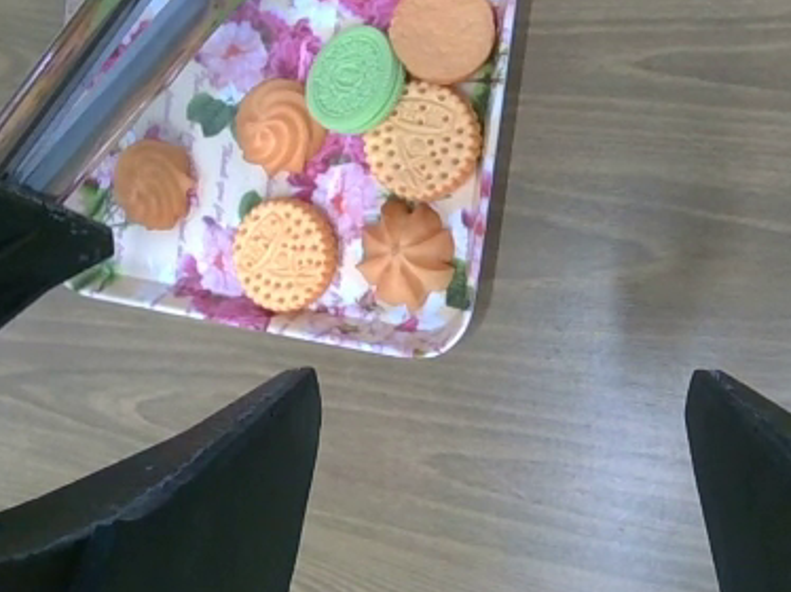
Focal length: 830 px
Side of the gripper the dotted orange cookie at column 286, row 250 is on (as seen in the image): left
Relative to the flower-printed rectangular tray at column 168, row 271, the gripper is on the right.
